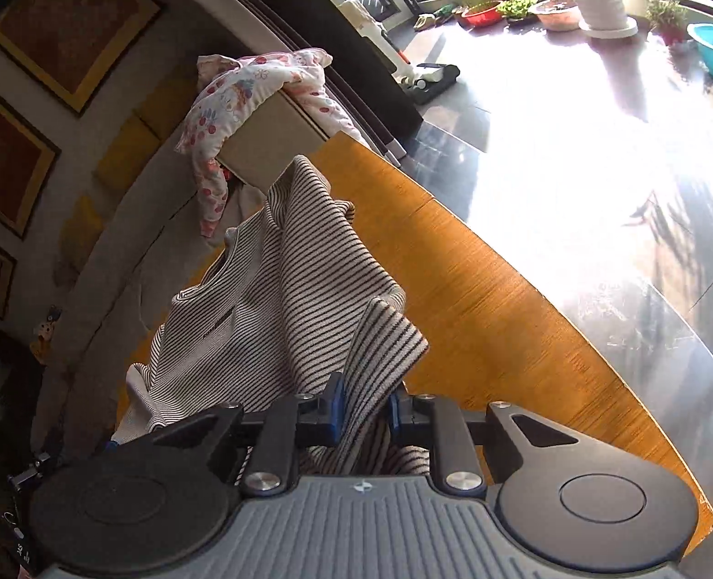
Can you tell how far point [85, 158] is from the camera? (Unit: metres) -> ~1.30 metres
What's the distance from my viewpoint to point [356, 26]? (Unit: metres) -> ~1.24 metres
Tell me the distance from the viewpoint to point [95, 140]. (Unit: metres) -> ~1.26 metres
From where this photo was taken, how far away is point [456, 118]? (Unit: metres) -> ~1.32 metres
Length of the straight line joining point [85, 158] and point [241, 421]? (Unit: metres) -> ~2.01 metres
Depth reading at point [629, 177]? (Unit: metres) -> ~0.69 metres
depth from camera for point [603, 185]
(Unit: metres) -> ~0.74 metres
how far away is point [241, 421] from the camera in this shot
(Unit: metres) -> ~0.08 metres
